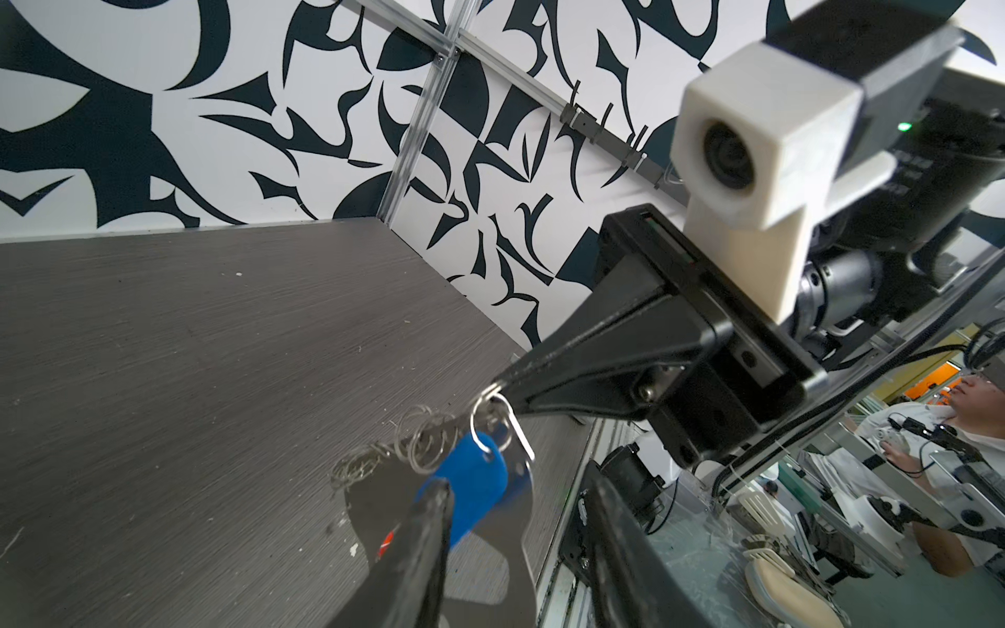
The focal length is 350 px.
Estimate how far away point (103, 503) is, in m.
0.296
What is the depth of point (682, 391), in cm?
15.4
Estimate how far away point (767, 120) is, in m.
0.075
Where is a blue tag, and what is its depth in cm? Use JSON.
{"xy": [472, 469], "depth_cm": 11.5}
